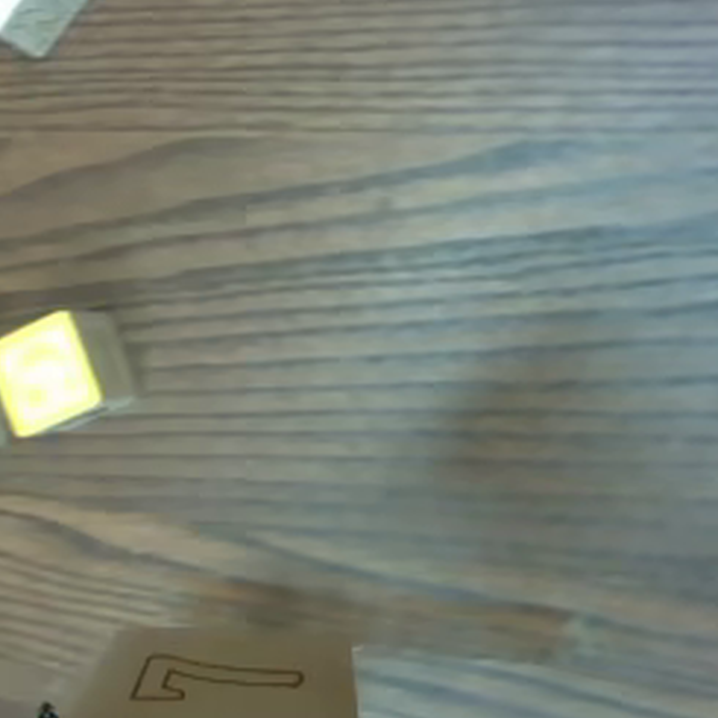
### To shove the yellow cube at (54,359) toward the middle of the image, which side of it do you press on, right or left?
left

### Say the yellow cube at (54,359) is blown rightward. Does it drift toward the edge or the middle of the image?
the middle

